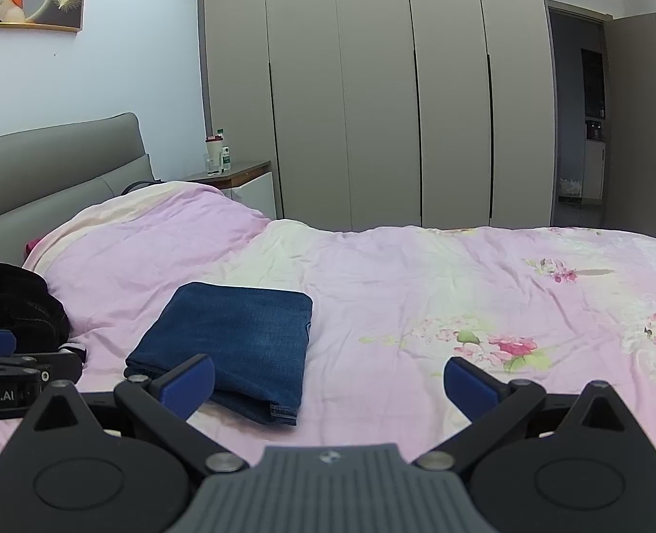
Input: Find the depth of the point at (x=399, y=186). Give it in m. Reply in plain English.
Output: It's about 2.08 m away.
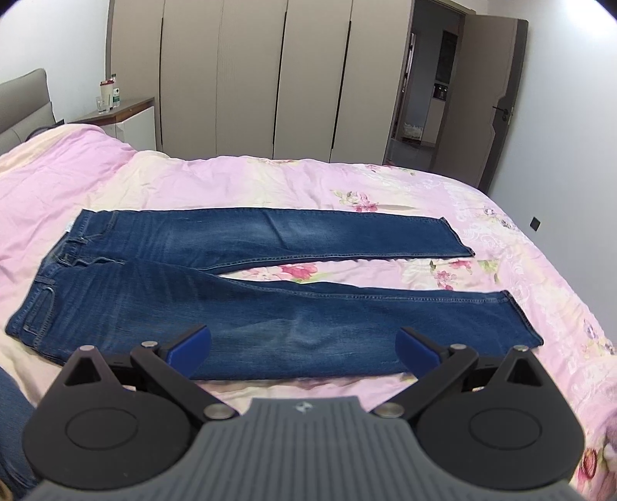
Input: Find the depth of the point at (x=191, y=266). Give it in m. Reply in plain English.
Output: It's about 0.51 m away.
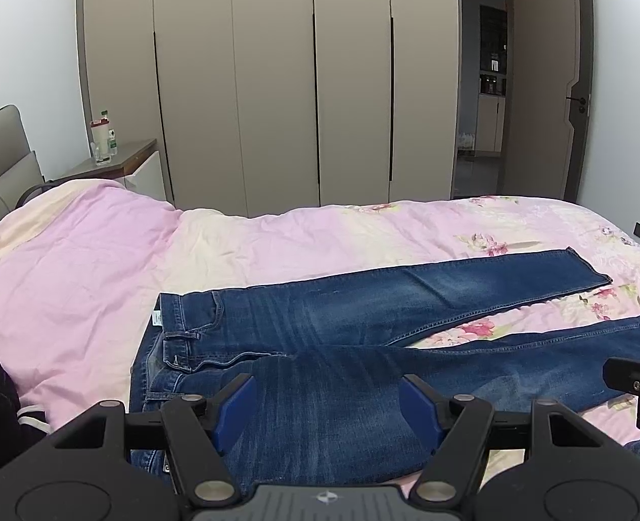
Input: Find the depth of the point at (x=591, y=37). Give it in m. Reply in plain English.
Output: It's about 1.60 m away.
